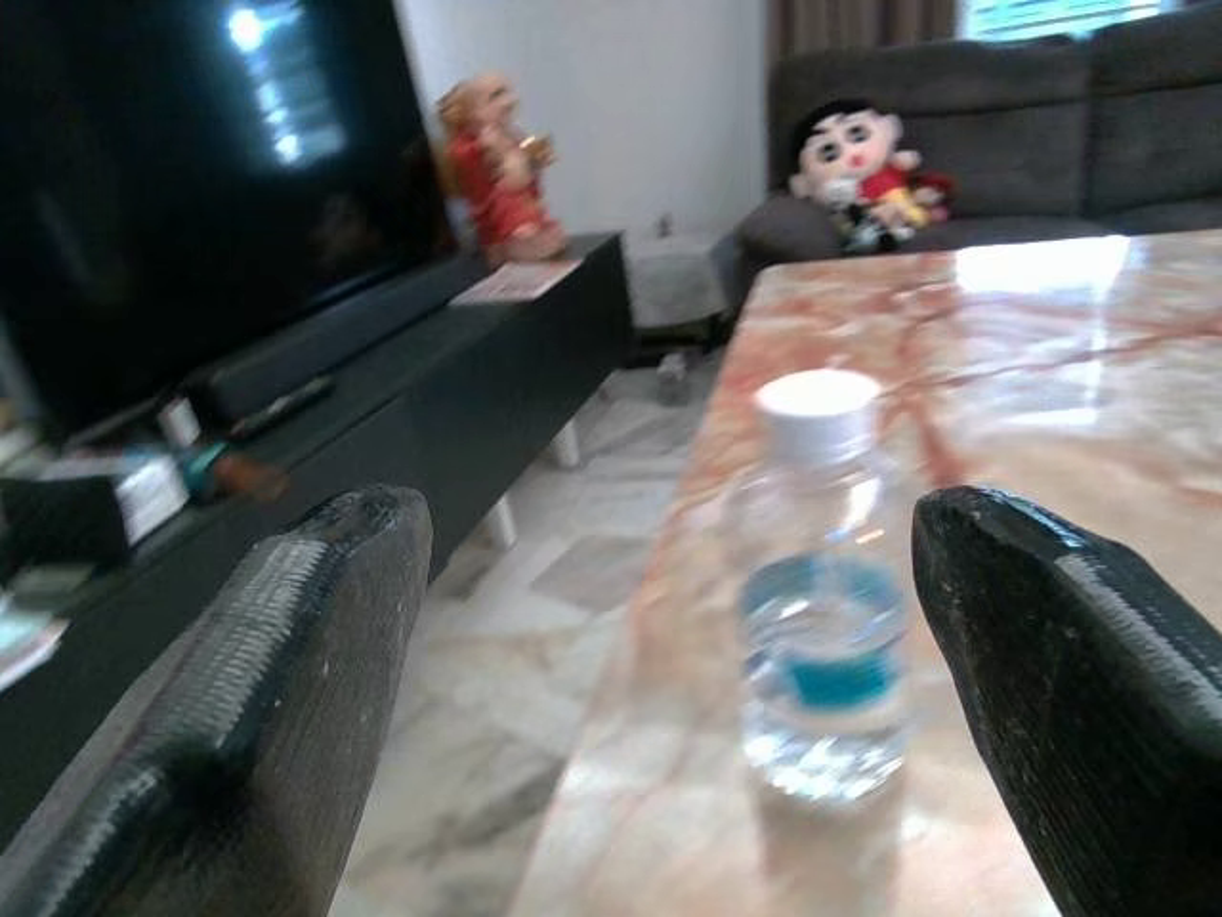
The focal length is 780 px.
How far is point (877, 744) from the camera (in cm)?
25.3
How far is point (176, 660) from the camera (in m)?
0.060
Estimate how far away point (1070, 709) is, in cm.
6.8
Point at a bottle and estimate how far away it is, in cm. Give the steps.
Location: (812, 526)
Edges: (739, 597), (898, 582)
Span in pixels = sqrt((898 - 739)^2 + (597 - 582)^2) = 160 px
Real span: about 4.7 cm
Depth = focal length * real span / span in pixels = 780 * 4.7 / 160 = 22.9 cm
